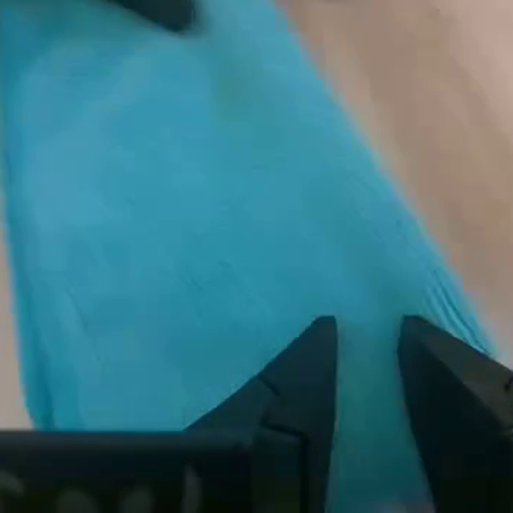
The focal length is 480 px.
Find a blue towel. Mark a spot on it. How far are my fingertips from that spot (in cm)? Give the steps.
Where the fingertips would meet: at (369, 333), depth ~ 10.9 cm
Blue towel: at (213, 224), depth ~ 13.5 cm
Forward = object depth - fingertip depth = 13.5 - 10.9 = 2.6 cm
Right of the fingertips ~ -4.2 cm
Down from the fingertips ~ -2.6 cm
Total distance = sqrt(forward**2 + right**2 + down**2) = sqrt(2.6**2 + (-4.2)**2 + (-2.6)**2) = 5.6 cm
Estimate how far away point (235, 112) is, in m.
0.148
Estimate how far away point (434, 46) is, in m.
0.153
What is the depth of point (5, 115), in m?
0.159
